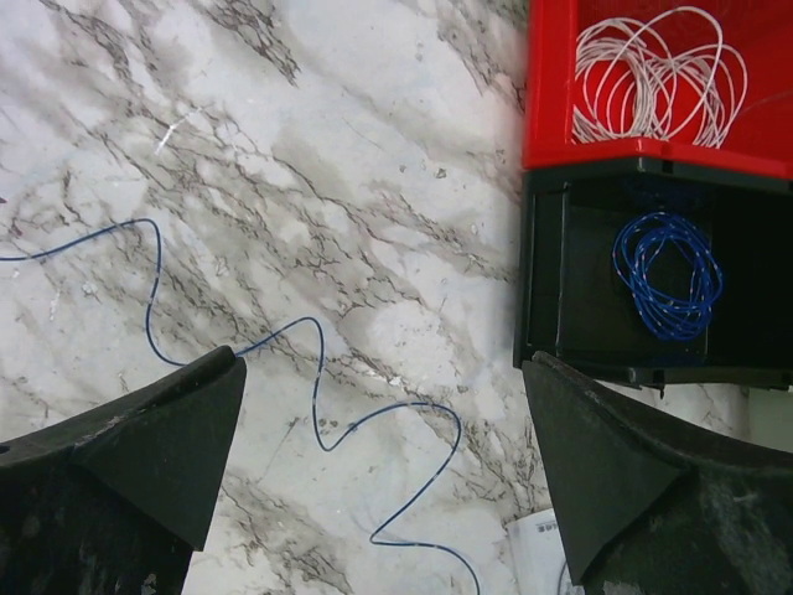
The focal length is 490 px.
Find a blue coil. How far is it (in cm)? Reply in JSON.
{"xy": [673, 319], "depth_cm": 33.6}
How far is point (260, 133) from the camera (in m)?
0.28
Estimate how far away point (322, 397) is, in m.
0.29
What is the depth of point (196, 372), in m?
0.13
